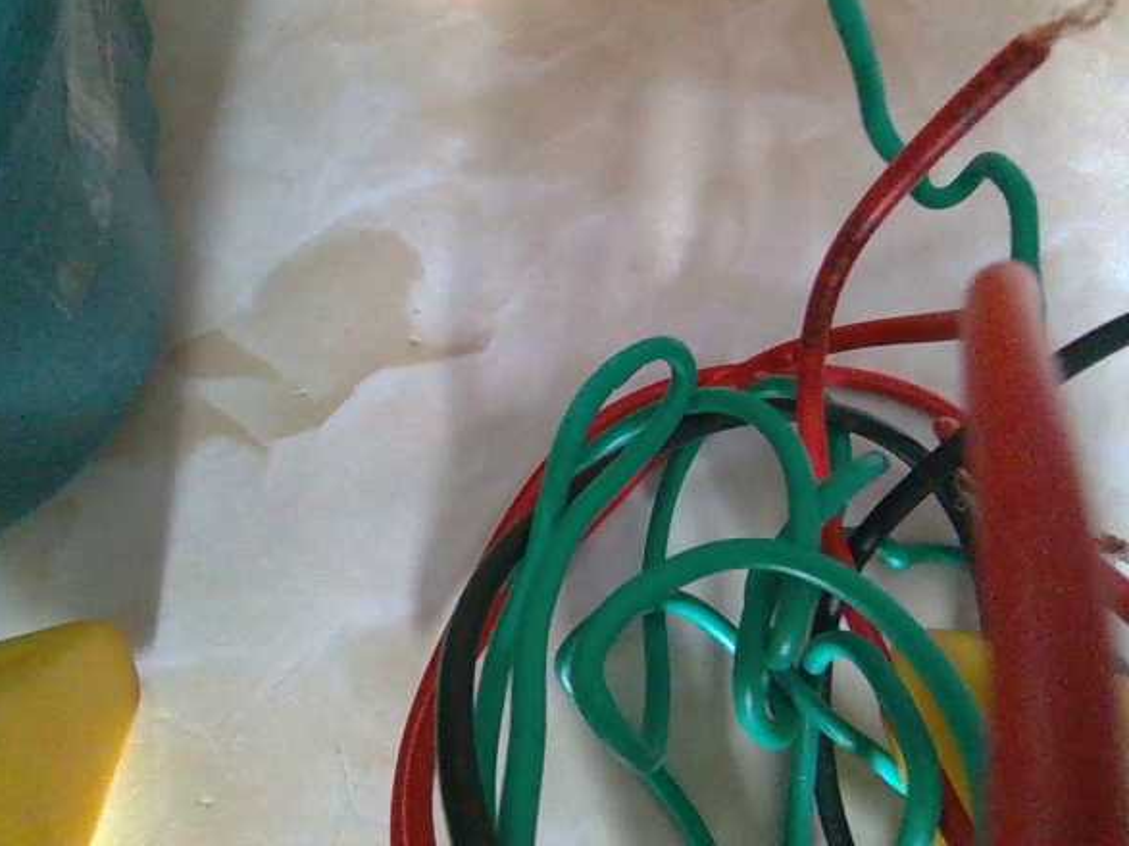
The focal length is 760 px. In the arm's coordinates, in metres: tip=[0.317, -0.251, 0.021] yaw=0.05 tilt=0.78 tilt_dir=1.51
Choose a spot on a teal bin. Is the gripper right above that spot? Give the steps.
Teal bin: at (33, 235)
Going straight down, the gripper lands at: (507, 667)
Gap right in the picture ≈ -0.044 m
Gap up in the picture ≈ 0.035 m
Picture right, in the arm's axes = (cos(yaw), sin(yaw)) = (cos(0.05), sin(0.05)) = (0.999, 0.050)
Picture up, in the arm's axes = (-sin(yaw), cos(yaw)) = (-0.050, 0.999)
Move = gap right × picture right + gap up × picture up = -0.044 × (0.999, 0.050) + 0.035 × (-0.050, 0.999) = (-0.046, 0.033) m
Target = tip + move = (0.317, -0.251) + (-0.046, 0.033) = (0.271, -0.218) m
Length of the move = √((-0.046)² + 0.033²) = 0.057 m
Lined up (within 0.02 m)? 0.057 ≥ 0.02, so no
